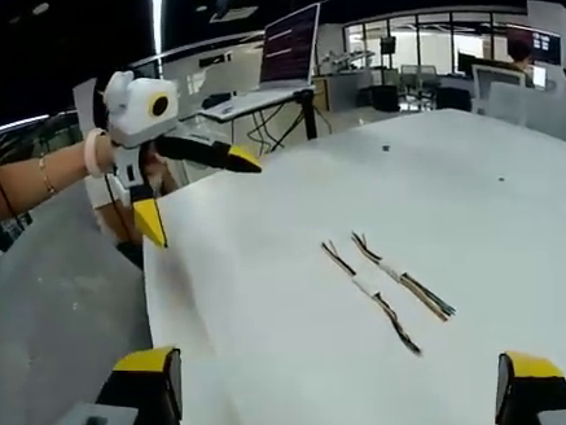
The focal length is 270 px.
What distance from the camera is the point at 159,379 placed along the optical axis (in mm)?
77

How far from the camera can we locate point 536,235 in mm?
246

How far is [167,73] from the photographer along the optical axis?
15.843 feet

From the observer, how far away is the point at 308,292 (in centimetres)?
26.9

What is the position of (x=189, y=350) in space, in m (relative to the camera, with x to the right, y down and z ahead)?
(-0.096, 0.130, 0.233)

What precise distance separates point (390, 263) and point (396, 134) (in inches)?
21.05

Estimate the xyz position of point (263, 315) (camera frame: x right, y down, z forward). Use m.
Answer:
(-0.021, 0.099, 0.255)

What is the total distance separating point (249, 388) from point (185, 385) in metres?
0.062

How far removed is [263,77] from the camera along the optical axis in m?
0.870

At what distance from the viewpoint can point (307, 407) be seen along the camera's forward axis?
0.165 m

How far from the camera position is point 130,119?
246mm

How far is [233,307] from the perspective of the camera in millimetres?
272

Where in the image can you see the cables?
(394, 319)

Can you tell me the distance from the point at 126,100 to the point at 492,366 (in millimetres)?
419

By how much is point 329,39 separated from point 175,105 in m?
6.422

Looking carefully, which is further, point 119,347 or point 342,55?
point 342,55

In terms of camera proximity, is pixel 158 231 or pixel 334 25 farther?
pixel 334 25

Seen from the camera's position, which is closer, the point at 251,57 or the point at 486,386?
the point at 486,386
